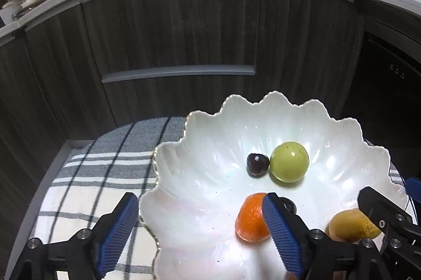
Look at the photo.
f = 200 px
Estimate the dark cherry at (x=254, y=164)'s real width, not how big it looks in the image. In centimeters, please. 2.7 centimetres.
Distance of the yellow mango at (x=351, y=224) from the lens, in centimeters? 13.1 centimetres.
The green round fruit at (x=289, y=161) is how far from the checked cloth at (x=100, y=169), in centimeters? 25.6 centimetres.
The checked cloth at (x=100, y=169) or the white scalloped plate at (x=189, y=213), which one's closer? The white scalloped plate.
